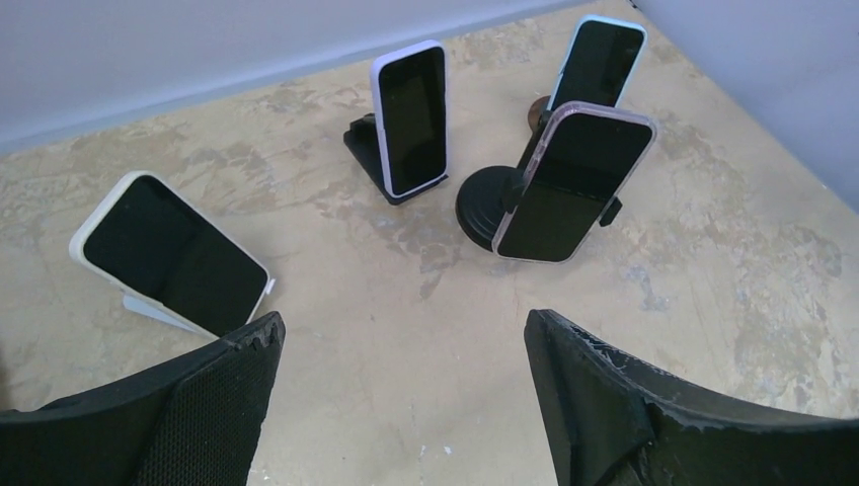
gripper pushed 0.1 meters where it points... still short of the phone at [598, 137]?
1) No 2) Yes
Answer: 2
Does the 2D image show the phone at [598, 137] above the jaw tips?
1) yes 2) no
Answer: 1
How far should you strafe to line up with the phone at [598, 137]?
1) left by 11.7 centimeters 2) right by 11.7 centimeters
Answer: 2
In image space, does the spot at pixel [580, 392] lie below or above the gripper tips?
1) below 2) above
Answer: 1
